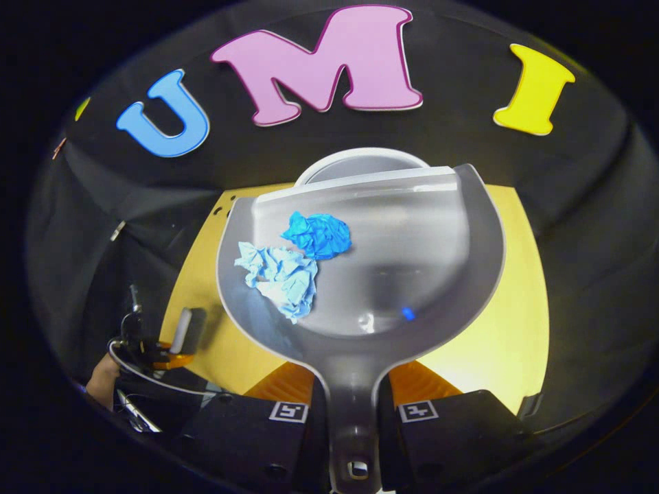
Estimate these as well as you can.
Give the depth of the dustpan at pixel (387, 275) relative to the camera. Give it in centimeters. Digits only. 13.7
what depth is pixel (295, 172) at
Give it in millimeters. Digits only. 571
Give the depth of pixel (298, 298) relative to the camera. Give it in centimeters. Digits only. 14.3
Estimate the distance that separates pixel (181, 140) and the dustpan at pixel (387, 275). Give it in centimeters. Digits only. 62.3
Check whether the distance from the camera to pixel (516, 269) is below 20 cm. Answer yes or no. No
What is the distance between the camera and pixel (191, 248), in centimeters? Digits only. 67.6
